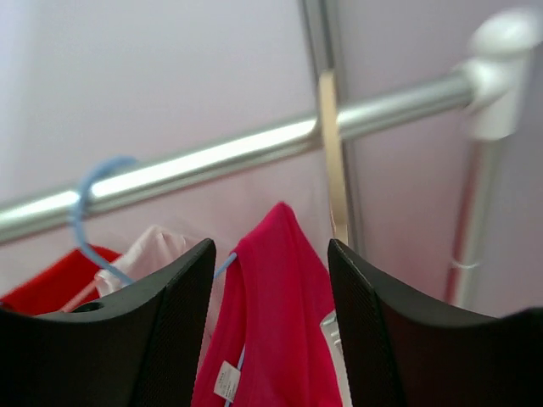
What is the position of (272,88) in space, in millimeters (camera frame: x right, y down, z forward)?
(-3, -144, 407)

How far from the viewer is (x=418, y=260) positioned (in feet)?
1.301

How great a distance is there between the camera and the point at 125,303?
0.254 feet

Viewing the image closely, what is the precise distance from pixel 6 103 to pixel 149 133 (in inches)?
5.37

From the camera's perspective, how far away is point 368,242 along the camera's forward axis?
0.545 meters

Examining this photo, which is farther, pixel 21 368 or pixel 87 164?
pixel 87 164

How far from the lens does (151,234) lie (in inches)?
14.65

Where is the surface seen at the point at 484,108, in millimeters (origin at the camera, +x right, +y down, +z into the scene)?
(118, -55, 184)

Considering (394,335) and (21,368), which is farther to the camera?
(394,335)

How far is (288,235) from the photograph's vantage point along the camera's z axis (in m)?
0.351

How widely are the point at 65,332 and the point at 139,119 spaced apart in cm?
37.2

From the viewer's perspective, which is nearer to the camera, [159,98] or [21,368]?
[21,368]

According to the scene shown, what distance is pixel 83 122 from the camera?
359 millimetres

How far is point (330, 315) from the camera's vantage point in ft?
1.487

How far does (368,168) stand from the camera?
0.440 meters

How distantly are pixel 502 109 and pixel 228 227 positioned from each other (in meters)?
0.380

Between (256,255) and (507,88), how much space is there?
0.214 metres
